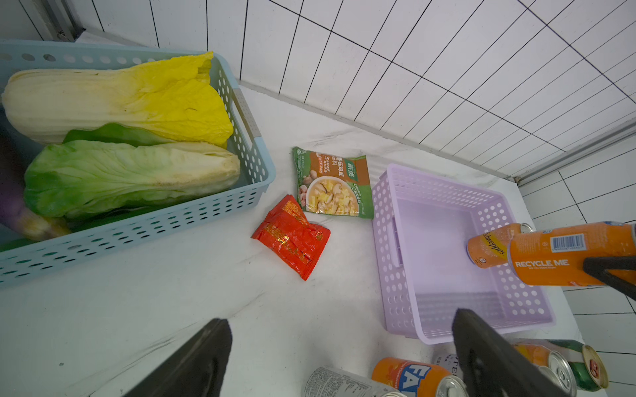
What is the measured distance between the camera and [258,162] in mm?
293

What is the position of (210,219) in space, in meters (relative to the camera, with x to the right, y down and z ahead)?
(-0.157, 0.026, 0.300)

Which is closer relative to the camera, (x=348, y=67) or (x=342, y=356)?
(x=342, y=356)

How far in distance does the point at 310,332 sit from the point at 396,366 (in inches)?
4.57

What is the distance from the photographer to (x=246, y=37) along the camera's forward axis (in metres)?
0.383

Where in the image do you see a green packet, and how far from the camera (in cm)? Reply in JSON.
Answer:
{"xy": [333, 186], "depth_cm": 40.6}

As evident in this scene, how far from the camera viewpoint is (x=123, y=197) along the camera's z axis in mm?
227

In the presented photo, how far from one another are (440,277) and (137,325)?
470 mm

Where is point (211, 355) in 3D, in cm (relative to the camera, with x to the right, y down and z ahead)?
(-4.1, 5.1, 7.8)

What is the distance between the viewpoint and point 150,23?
14.12 inches

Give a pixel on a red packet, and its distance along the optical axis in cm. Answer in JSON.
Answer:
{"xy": [292, 237], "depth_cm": 32.3}

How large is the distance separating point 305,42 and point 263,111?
136 mm

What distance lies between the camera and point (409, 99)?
500mm

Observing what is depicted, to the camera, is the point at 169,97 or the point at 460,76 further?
the point at 460,76

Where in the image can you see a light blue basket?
(138, 227)

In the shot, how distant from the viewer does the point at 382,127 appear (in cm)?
56.5

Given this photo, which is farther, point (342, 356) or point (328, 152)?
point (328, 152)

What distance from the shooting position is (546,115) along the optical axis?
0.544 meters

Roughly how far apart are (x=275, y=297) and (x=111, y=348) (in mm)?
167

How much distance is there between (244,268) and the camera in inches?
11.83
